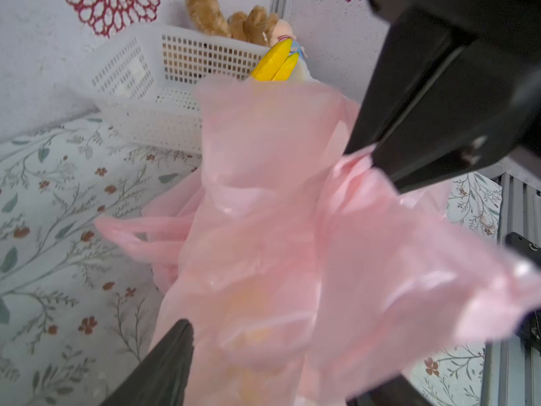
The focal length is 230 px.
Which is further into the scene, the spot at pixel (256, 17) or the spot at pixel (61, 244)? The spot at pixel (256, 17).
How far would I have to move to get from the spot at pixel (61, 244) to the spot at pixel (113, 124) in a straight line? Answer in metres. ~0.176 meters.
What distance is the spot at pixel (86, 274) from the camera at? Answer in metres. ~0.267 meters.
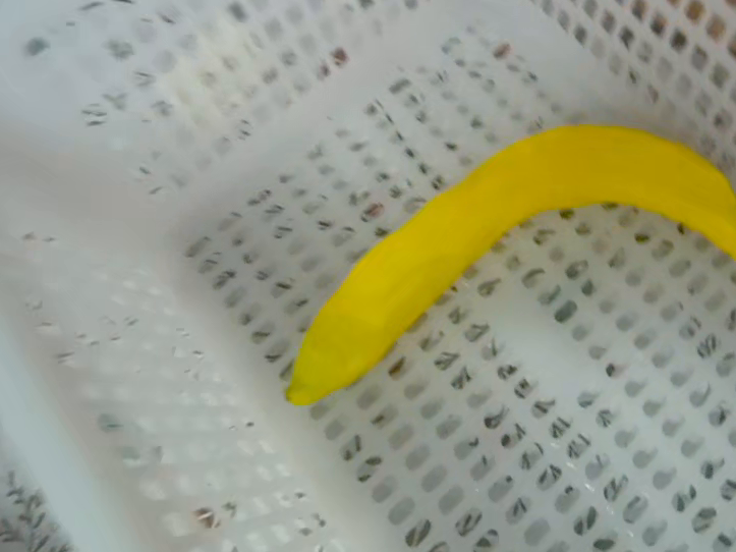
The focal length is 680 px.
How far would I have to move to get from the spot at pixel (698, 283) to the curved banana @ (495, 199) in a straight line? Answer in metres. ~0.092 meters.
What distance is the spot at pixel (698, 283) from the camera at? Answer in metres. ~0.268 meters.
